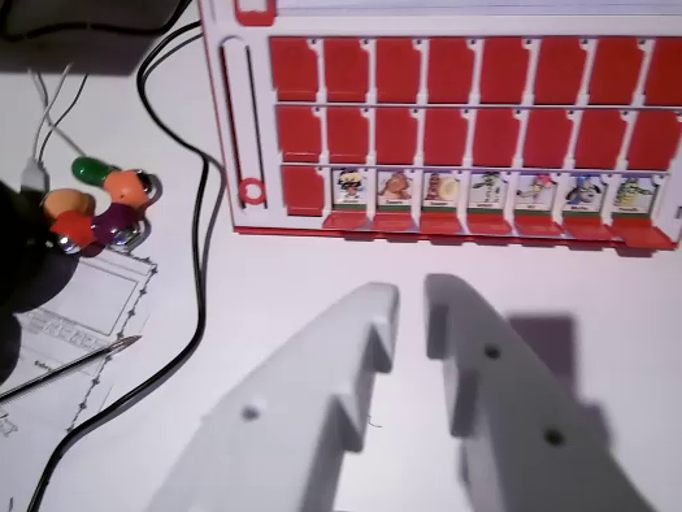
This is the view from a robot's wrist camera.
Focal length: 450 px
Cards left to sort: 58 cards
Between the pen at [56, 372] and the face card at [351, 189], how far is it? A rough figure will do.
about 0.24 m
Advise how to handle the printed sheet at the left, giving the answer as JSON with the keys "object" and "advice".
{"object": "printed sheet", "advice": "Move the pen off it first, then lift it gently by an edge so it doesn't crease or tear."}
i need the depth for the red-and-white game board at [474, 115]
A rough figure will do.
about 0.27 m
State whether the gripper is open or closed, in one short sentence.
The gripper is slightly open, with a narrow gap between its fingers.
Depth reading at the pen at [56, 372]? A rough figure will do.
about 0.33 m
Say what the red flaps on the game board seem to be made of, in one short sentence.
They seem to be made of plastic.
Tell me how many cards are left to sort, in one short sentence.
There are 58 cards left to sort.
